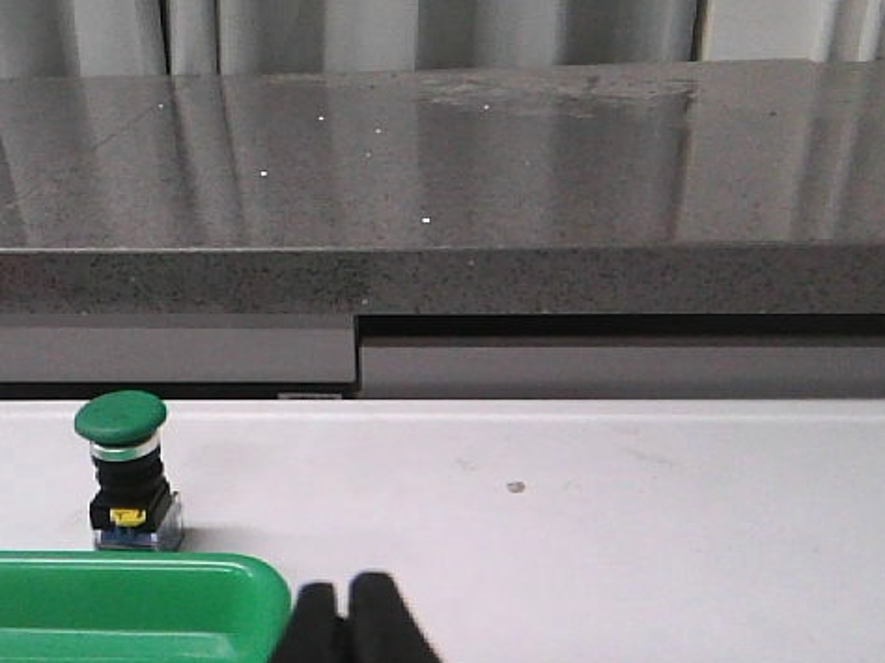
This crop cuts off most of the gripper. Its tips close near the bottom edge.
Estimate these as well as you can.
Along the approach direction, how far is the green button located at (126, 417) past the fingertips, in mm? 260 millimetres
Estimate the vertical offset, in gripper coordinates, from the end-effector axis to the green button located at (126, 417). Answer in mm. 71 millimetres down
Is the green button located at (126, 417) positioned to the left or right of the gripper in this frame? Left
